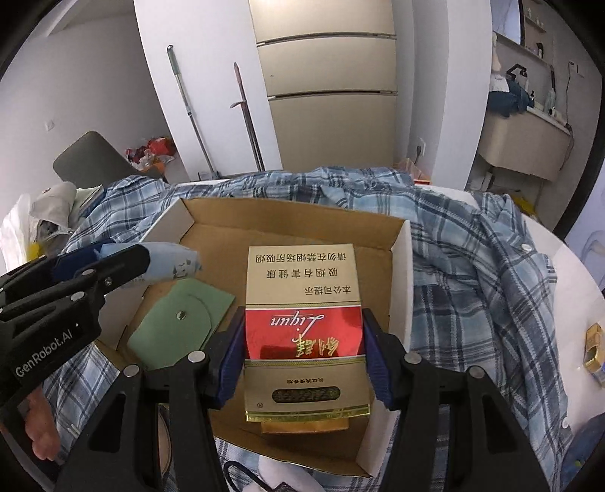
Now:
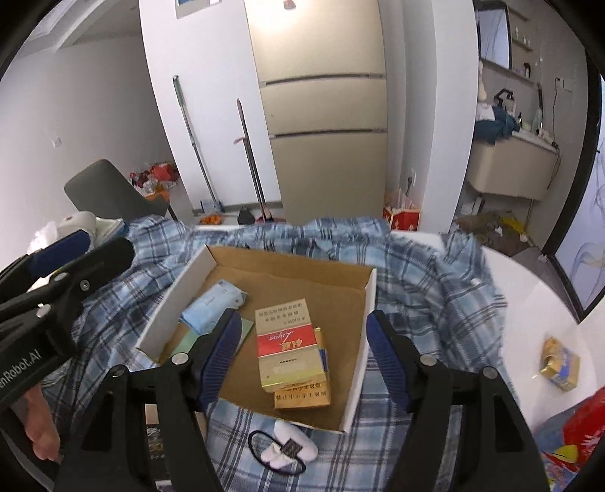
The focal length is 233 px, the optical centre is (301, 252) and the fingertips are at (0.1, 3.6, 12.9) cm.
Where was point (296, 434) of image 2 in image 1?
[292, 474]
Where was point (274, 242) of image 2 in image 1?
[266, 189]
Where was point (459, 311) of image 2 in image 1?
[519, 284]
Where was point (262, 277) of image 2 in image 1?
[250, 235]
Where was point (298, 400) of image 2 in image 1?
[299, 424]
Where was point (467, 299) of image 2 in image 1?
[524, 269]
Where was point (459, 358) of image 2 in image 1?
[522, 348]
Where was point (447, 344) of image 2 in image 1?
[501, 329]
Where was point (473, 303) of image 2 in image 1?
[531, 274]
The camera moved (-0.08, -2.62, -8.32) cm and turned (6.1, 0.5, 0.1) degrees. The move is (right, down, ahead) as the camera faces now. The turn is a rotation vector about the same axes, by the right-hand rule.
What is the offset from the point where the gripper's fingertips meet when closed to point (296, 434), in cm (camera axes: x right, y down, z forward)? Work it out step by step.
Match in image 1: (292, 474)
Lens distortion: too large to triangulate
Depth by eye ≈ 14.9 cm
Right of the camera ≈ -0.4 cm
Down from the camera ≈ 15.0 cm
From the fingertips = (right, down, depth) - fingertips = (-0.4, 15.0, 14.9) - (0.1, 3.6, 12.9) = (-0.5, 11.4, 2.0) cm
Between the fingers? no
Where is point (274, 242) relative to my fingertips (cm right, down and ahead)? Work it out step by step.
Match in image 1: (266, 189)
Lens distortion: small
With the camera's turn undone = (266, 189) rotated by (-6.1, -0.5, -0.1) degrees = (265, 215)
Disparity in y = 215 - 242 = -27 px
Pixels from centre = 215 - 252 = -37 px
Depth = (focal length × move down - pixels from centre × move ahead) / disparity = (233 × (-2.62) - (-37) × (-8.32)) / (-27) = (-610.46 - 307.84) / (-27) = -918.3 / (-27) = 34.0 cm
Right of the camera = (x - centre x) × depth / focal length = (274 - 301) × 34.0 / 233 = -3.9 cm
Down from the camera = (y - centre y) × depth / focal length = (242 - 252) × 34.0 / 233 = -1.5 cm
From the fingertips = (right, down, depth) - fingertips = (-3.9, -1.5, 34.0) - (0.1, 3.6, 12.9) = (-4.0, -5.1, 21.1) cm
Between the fingers? no
